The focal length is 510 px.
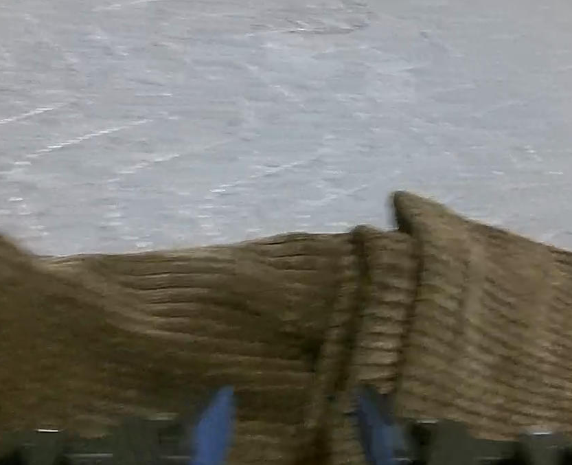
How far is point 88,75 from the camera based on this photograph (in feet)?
1.006

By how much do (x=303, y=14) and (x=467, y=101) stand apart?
0.170 m

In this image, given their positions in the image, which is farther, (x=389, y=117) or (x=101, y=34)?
(x=389, y=117)

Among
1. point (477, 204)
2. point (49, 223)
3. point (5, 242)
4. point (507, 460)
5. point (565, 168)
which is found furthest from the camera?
point (565, 168)

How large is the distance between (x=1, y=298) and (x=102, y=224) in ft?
0.277

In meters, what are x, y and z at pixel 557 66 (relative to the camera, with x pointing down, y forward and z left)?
(-0.234, 0.606, -0.368)

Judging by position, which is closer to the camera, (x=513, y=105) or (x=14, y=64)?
(x=14, y=64)

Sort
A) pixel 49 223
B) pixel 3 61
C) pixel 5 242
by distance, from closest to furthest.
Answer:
pixel 5 242, pixel 49 223, pixel 3 61

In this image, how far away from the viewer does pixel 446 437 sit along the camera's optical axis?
88 mm

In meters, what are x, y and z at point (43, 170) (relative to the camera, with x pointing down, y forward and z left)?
(-0.036, 0.258, 0.133)

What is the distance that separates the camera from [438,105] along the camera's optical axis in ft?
1.390

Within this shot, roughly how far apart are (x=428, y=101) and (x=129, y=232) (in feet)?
0.935

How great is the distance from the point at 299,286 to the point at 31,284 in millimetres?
109

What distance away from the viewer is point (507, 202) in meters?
0.387

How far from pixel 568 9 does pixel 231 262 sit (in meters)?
0.929

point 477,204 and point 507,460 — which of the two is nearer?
point 507,460

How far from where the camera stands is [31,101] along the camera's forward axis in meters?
0.280

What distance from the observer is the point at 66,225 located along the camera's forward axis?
9.66 inches

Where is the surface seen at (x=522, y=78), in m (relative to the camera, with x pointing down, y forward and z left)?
(-0.184, 0.533, -0.272)

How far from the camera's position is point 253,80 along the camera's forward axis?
35.6 cm

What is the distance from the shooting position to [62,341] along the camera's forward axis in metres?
0.181

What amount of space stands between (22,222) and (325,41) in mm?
291

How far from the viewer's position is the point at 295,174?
319 millimetres
